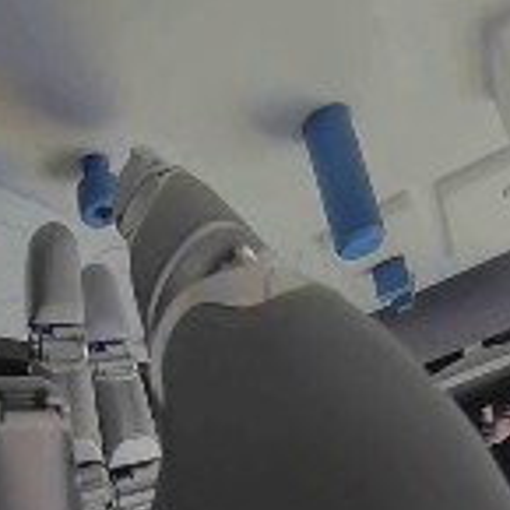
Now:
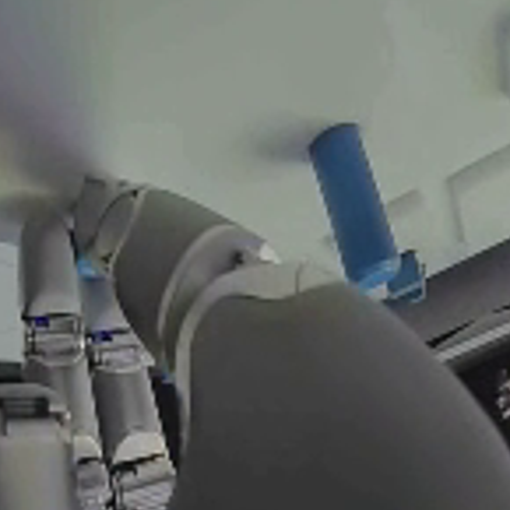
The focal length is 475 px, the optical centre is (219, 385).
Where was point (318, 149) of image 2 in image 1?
[311, 128]
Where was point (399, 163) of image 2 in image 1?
[389, 161]
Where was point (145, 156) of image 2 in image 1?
[154, 127]
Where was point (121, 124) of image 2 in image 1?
[131, 85]
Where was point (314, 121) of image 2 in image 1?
[309, 99]
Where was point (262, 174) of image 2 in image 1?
[259, 151]
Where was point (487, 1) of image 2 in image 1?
[470, 1]
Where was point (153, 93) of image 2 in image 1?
[162, 57]
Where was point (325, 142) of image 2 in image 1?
[317, 121]
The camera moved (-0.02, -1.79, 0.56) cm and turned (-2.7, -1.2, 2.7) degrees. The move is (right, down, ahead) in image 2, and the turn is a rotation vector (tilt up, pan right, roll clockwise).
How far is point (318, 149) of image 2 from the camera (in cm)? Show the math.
In image 1: (311, 128)
Lens distortion: too large to triangulate
Depth by eye ≈ 13.3 cm
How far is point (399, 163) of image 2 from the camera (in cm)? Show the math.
In image 1: (389, 161)
Lens distortion: too large to triangulate
Depth by eye ≈ 18.5 cm
